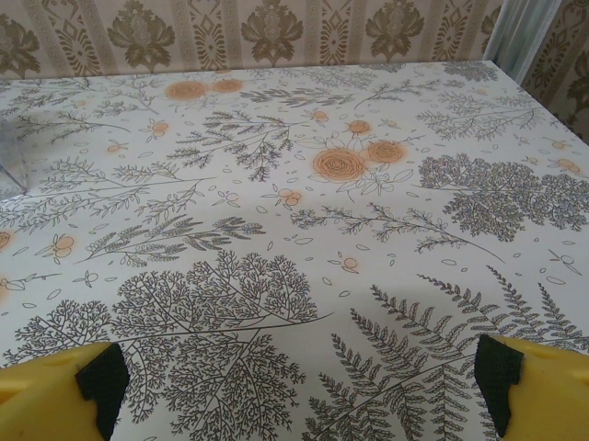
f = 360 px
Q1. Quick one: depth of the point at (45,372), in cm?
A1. Around 7.3 cm.

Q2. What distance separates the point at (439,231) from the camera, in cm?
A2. Around 23.1 cm.

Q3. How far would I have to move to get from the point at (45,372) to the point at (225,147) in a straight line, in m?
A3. Around 0.233 m.

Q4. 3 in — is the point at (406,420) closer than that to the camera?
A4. No.

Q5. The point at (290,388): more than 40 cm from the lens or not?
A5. No.

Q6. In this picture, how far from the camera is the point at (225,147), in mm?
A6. Around 289 mm.

